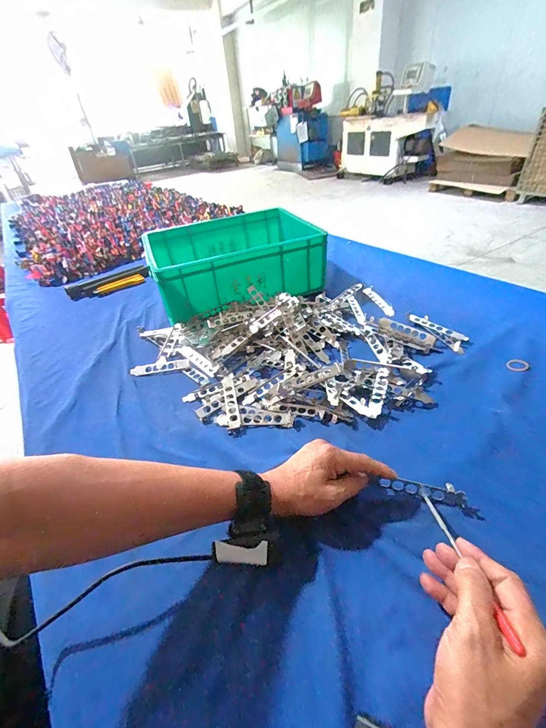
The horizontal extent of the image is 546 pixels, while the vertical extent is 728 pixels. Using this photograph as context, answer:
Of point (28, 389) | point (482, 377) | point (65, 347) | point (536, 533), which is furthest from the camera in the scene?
point (65, 347)

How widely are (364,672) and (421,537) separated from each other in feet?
0.449

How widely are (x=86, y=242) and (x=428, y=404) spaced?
4.472ft

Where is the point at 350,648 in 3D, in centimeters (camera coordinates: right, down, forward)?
(6.7, 24.9, 28.6)

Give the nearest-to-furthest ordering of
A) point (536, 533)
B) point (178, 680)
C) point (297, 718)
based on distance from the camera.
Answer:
1. point (297, 718)
2. point (178, 680)
3. point (536, 533)

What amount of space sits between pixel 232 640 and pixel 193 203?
185.3cm

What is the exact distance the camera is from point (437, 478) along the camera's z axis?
406 millimetres

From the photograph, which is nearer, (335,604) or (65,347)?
(335,604)

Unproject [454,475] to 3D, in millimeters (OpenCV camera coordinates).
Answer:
(227, 139, 408)

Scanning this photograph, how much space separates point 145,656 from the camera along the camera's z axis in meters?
0.301

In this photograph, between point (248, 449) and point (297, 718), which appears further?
point (248, 449)

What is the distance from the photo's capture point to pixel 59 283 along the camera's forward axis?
1070 millimetres

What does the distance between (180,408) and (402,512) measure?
36.6 cm

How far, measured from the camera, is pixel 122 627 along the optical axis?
31.8 cm

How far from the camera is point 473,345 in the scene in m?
0.611

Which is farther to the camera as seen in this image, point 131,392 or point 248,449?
point 131,392

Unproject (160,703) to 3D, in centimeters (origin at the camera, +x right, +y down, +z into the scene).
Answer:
(-9.4, 28.6, 27.6)

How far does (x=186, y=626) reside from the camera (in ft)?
1.035

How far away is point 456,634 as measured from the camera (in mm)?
227

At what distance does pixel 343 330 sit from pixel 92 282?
0.817 meters

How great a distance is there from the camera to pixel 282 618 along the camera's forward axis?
0.310 m

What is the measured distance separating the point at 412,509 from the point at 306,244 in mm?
592

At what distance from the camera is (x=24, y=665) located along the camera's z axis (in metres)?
0.370
